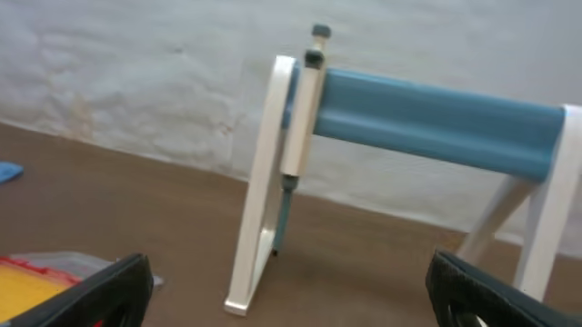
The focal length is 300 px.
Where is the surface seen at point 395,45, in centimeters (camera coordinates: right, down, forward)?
(19.3, -21.7, 53.9)

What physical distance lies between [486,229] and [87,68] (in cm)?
82.2

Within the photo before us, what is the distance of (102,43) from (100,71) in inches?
2.40

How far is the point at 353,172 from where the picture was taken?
61.8 centimetres

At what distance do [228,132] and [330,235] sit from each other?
307mm

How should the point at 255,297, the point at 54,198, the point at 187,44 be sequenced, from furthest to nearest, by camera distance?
the point at 187,44 → the point at 54,198 → the point at 255,297

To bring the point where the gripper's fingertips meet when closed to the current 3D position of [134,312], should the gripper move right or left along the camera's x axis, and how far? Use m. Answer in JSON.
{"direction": "left", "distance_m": 0.046}

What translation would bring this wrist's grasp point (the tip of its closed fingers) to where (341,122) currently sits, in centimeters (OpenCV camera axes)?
(5.5, -7.6, 21.6)

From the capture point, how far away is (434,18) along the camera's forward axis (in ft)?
1.697

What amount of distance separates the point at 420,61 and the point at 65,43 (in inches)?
29.75

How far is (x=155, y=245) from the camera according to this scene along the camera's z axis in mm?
421

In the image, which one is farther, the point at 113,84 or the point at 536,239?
the point at 113,84

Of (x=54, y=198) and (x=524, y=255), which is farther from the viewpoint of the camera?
(x=54, y=198)

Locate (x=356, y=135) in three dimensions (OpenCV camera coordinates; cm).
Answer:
(7.0, -3.1, 31.2)

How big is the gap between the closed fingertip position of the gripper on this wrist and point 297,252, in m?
0.375

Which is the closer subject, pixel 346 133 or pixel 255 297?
pixel 346 133

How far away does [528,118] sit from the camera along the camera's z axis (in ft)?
0.914

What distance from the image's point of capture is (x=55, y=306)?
62 millimetres

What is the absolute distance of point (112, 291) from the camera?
0.252ft

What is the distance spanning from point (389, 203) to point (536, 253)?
34.8cm

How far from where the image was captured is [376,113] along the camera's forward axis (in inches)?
12.20

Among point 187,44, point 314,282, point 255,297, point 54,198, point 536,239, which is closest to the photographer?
point 536,239

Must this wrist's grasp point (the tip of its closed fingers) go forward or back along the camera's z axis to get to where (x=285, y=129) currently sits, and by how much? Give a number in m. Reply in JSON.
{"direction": "forward", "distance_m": 0.235}

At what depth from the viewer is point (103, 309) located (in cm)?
7.3

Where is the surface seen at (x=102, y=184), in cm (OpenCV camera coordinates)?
(-35.0, 3.7, 55.4)

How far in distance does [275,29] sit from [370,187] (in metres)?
0.368

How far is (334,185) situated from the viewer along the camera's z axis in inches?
24.96
